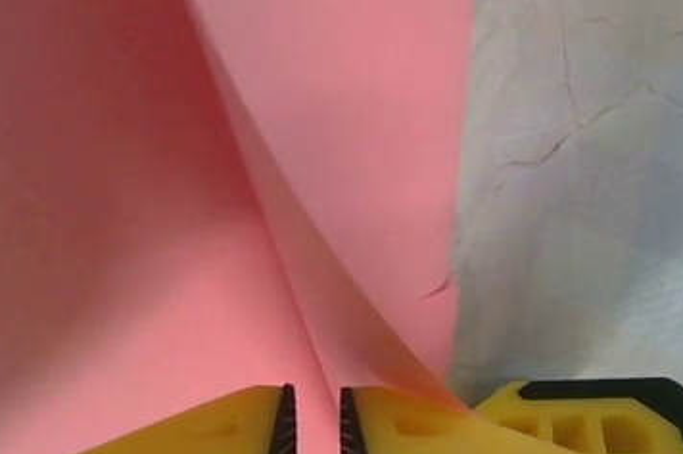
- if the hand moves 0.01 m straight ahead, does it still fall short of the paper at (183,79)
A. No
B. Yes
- B
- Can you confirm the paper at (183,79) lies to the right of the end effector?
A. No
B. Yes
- A
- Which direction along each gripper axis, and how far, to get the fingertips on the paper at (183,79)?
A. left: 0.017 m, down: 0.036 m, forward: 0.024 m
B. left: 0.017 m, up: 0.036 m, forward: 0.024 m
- B
